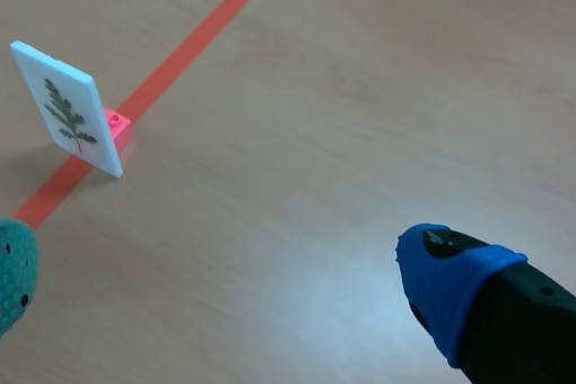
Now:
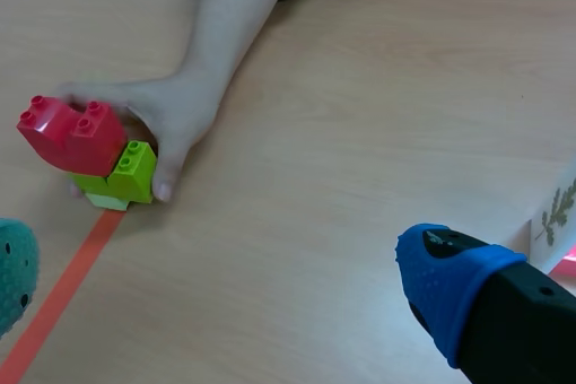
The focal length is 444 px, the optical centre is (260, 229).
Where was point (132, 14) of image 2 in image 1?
out of view
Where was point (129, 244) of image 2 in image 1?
[96, 196]
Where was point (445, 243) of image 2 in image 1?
on the gripper
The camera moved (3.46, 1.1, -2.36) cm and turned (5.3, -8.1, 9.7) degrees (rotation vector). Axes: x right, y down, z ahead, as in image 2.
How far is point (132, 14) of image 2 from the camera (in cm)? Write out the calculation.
Match in image 1: out of view, so can't triangulate
Estimated depth ≈ 55.1 cm
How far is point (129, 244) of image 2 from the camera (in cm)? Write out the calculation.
Match in image 1: (96, 196)
Lens distortion: small
With the camera's turn undone = (96, 196) rotated by (-5.3, 8.1, -9.7) degrees = (164, 259)
Shift in x = 164 - 129 = 35 px
Pixels from centre = 164 - 260 = -96 px
Depth = (focal length × move right - pixels from centre × move ahead) / shift = (444 × 3.46 - (-96) × (-2.36)) / 35 = (1536.24 - 226.56) / 35 = 1309.68 / 35 = 37.4 cm
